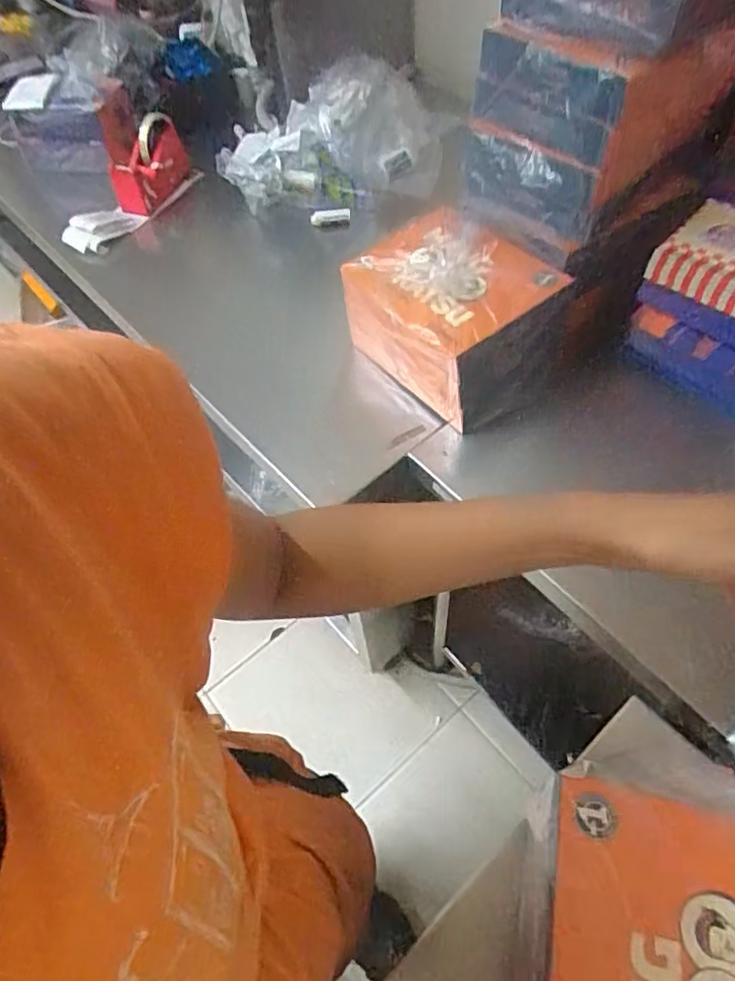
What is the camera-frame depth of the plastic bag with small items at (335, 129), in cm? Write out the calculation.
Edge pixels: (215, 158), (442, 148)
True span parallel to the image plane ~ 37.4 cm
Span in pixels = sqrt((442 - 215)**2 + (158 - 148)**2) = 227 px
Focal length ~ 620 px
Distance from the camera = focal length * true span / span in pixels = 620 * 37.4 / 227 = 102.1 cm
